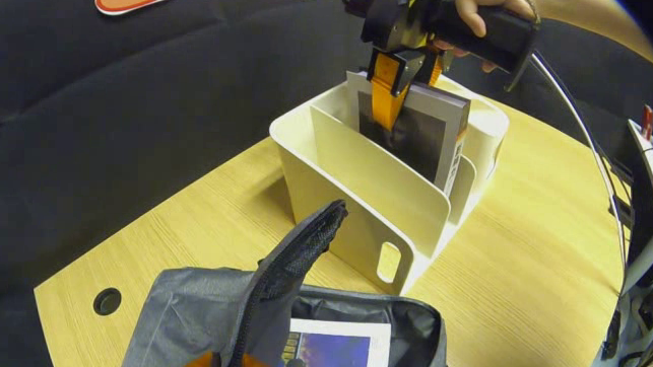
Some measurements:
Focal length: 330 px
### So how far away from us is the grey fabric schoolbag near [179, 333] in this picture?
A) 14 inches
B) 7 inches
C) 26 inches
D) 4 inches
A

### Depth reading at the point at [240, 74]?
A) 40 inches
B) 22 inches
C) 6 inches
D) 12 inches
B

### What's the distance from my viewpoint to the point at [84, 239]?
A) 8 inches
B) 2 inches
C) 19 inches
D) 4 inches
C

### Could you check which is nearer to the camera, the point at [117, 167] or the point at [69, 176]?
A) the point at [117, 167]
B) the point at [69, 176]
B

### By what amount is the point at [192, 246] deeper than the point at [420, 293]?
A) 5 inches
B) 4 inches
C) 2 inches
B

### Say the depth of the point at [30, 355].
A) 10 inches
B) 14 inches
B

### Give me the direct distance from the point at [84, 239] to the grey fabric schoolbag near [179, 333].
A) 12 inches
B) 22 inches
A

